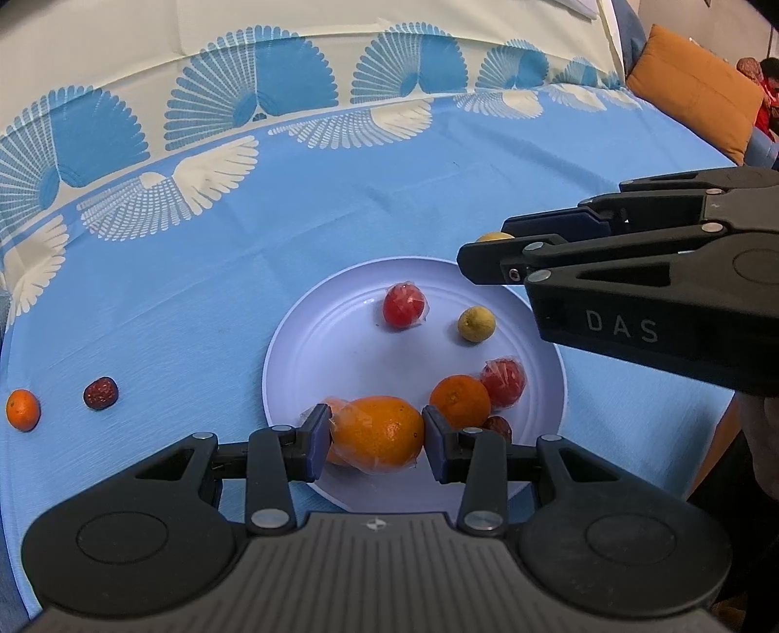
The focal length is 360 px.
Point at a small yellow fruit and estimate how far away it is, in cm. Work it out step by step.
Position in the image: (476, 324)
Edge pixels: (462, 338), (490, 310)
Size in pixels = √((490 − 462)² + (338 − 310)²) = 40 px
Actual size ≈ 2.9 cm
Distance from the camera = focal length × actual size / size in pixels = 360 × 2.9 / 40 = 26.1 cm
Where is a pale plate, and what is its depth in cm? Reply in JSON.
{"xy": [312, 351], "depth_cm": 26.2}
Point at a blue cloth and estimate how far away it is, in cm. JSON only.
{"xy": [195, 273], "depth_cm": 31.7}
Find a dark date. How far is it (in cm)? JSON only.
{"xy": [100, 393], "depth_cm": 21.9}
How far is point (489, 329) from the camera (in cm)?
25.6
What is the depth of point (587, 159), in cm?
47.0
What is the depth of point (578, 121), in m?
0.588
